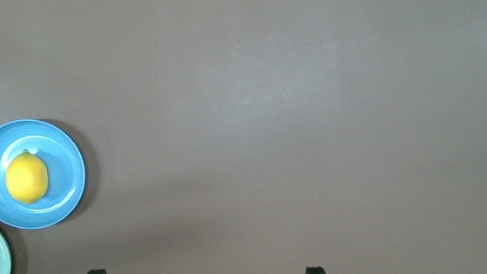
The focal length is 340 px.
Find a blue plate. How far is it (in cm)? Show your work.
Pixel: (35, 136)
Edge pixels: (28, 119), (28, 228)
Size in the image = 228 - 119 = 109 px
Real size ≈ 19.6 cm
Depth = focal length × real size / size in the image = 340 × 19.6 / 109 = 61.1 cm
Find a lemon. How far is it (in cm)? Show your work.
Pixel: (25, 174)
Edge pixels: (10, 162), (43, 195)
Size in the image = √((43 - 10)² + (195 - 162)²) = 47 px
Real size ≈ 7.7 cm
Depth = focal length × real size / size in the image = 340 × 7.7 / 47 = 55.7 cm
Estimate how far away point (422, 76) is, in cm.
62.8
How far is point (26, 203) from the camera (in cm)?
60.9
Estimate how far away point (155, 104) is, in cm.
61.8
